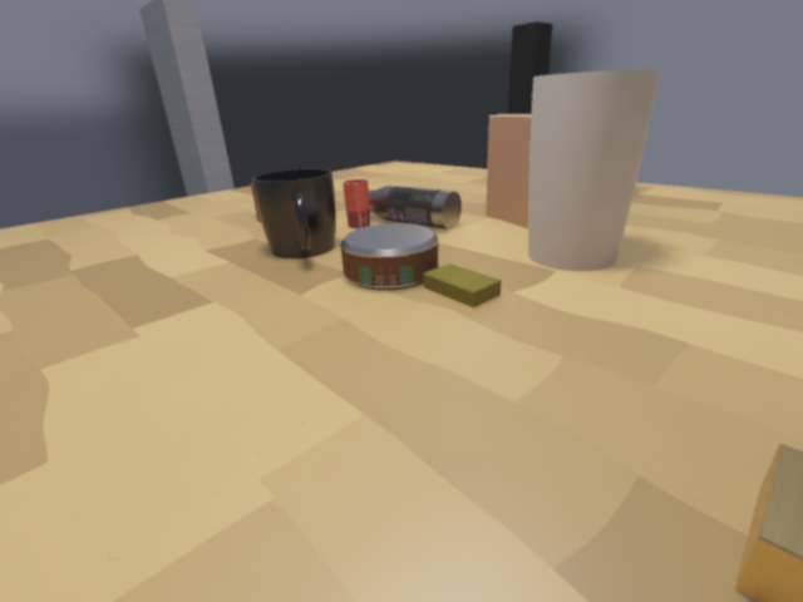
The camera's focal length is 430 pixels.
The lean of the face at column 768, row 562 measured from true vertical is 0 degrees.
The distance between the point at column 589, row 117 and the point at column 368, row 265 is 7.7 in.
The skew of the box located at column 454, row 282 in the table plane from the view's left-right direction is 50 degrees.
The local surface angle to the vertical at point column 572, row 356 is 90 degrees.
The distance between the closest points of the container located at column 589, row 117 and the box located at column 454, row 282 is 3.0 in.
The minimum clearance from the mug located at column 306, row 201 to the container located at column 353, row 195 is 1.7 in.
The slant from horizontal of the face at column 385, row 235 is 0 degrees.
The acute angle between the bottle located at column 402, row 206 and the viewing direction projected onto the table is 52 degrees.
